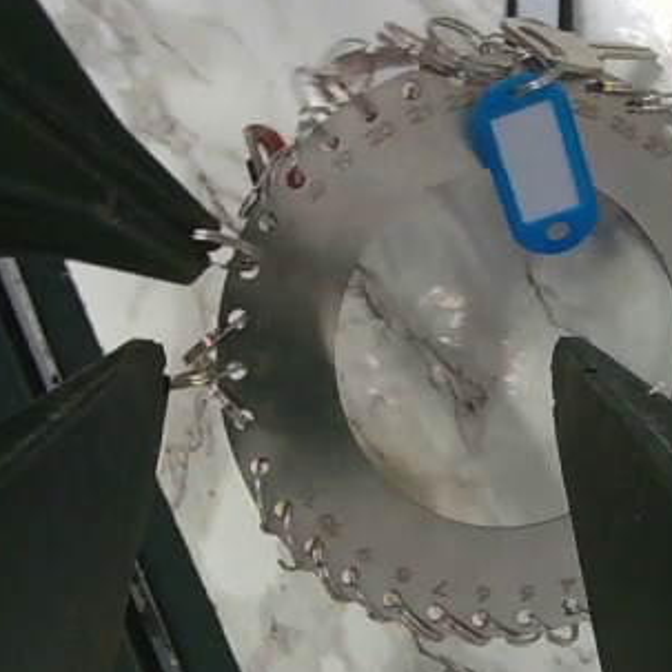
To pick up the blue tag, how wide is it across?
roughly 2.1 cm

dist the blue tag @ (524, 129) to the numbered metal plate @ (395, 145)?
roughly 2.9 cm

